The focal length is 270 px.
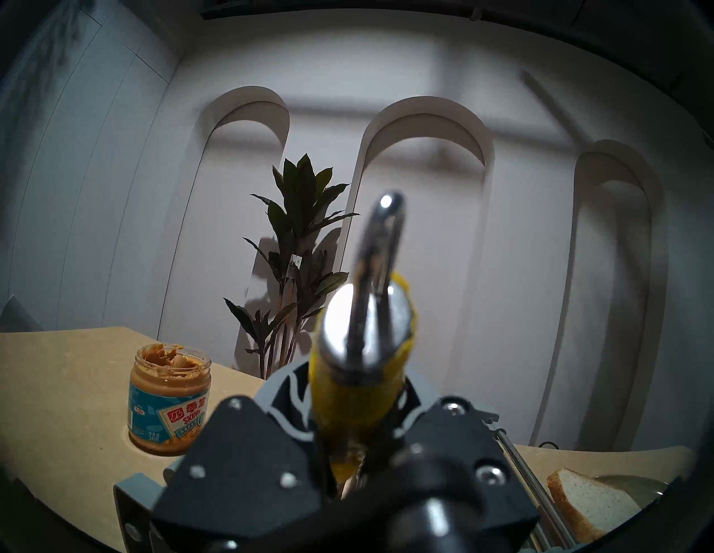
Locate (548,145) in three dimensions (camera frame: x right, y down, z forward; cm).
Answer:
(118.2, -77.1, 143.6)

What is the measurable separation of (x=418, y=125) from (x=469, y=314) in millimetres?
1289

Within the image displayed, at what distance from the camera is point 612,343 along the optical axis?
143.9cm

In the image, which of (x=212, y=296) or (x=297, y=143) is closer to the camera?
(x=297, y=143)

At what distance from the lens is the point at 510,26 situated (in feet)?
5.073

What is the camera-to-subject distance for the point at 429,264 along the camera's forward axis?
65.84 inches

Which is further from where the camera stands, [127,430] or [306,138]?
[306,138]

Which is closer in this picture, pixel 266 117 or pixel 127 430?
pixel 127 430

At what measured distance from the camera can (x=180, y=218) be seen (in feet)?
6.385

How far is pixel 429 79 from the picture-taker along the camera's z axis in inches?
62.52

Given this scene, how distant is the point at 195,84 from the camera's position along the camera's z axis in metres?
1.868

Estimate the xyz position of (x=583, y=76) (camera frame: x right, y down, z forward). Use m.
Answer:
(1.614, -1.372, 1.421)

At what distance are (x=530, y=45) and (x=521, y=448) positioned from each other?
240.4 centimetres

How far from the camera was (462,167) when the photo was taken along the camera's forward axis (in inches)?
66.64

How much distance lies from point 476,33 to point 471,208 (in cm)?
127.6

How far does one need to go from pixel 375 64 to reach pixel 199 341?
225.6 centimetres

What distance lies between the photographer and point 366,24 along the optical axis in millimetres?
1705

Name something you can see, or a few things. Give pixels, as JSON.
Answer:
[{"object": "knife", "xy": [360, 370]}]
